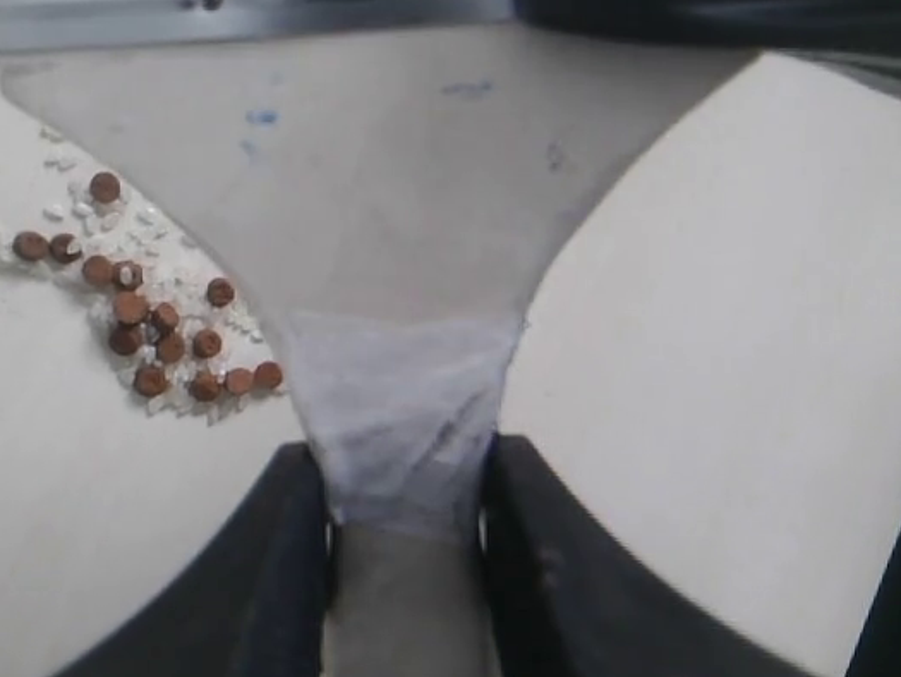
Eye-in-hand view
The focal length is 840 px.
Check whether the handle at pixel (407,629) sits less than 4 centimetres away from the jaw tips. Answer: Yes.
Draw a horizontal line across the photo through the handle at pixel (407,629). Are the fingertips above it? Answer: Yes.
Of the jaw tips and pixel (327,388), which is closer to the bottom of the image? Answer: The jaw tips.
